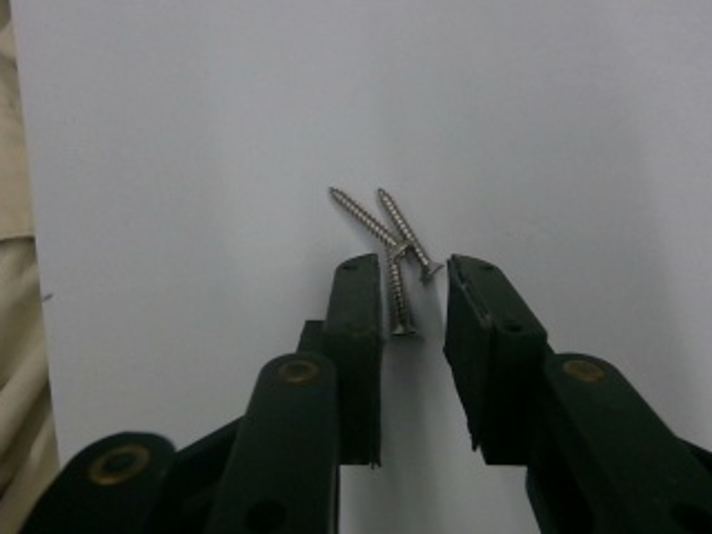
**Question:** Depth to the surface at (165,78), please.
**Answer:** roughly 12.4 centimeters

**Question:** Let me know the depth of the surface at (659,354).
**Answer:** roughly 11.5 centimeters

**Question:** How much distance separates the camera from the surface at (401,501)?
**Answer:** roughly 11.4 centimeters

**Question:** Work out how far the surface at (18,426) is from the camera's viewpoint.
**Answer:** roughly 17.6 centimeters

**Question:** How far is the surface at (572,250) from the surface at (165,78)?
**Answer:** roughly 11.1 centimeters

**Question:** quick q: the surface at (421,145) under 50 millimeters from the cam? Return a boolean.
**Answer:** false

